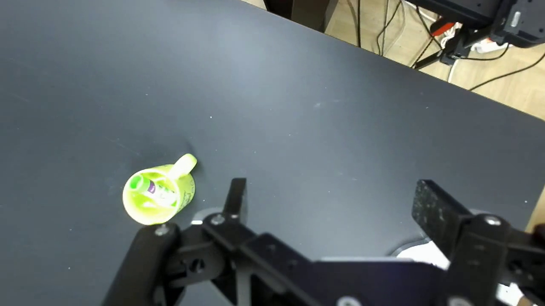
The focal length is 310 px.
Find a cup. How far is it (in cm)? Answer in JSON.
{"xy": [150, 213], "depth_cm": 49.4}
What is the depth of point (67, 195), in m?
0.572
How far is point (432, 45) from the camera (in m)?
1.382
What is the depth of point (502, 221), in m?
0.116
